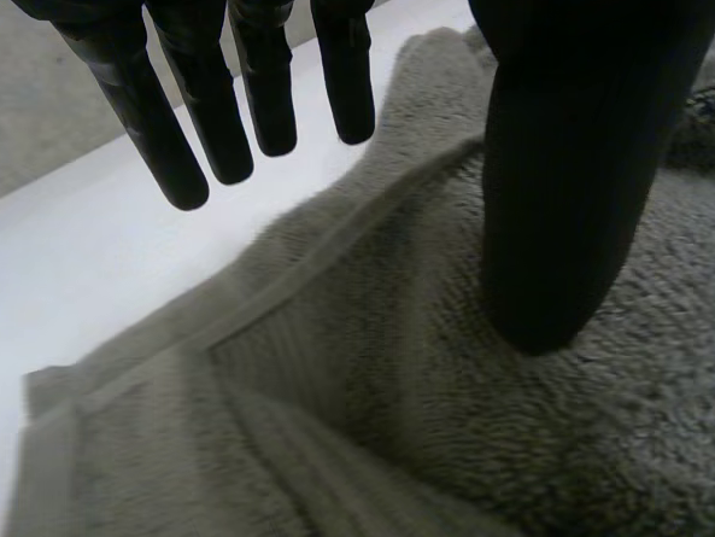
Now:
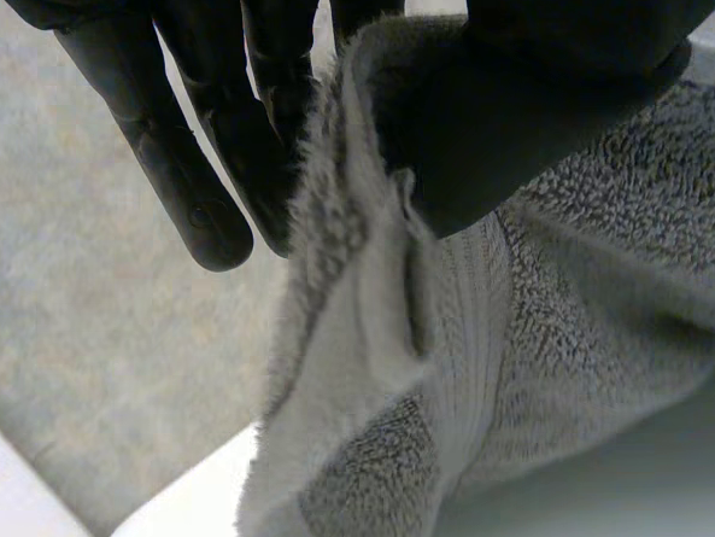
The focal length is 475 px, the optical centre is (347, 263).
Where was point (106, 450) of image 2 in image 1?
out of view
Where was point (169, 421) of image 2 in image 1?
out of view
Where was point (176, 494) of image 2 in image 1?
out of view
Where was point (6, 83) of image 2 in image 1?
out of view
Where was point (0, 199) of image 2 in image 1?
out of view
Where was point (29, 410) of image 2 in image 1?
out of view
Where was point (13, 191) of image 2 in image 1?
out of view
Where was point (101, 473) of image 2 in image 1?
out of view
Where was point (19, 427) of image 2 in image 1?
out of view
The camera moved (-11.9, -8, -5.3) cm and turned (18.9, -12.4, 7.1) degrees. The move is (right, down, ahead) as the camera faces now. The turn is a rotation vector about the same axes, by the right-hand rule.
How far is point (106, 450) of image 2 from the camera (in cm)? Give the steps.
Match in image 1: out of view, so can't triangulate
Depth ≈ 61.5 cm
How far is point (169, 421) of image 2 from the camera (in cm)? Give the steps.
Match in image 1: out of view, so can't triangulate
Depth ≈ 63.7 cm
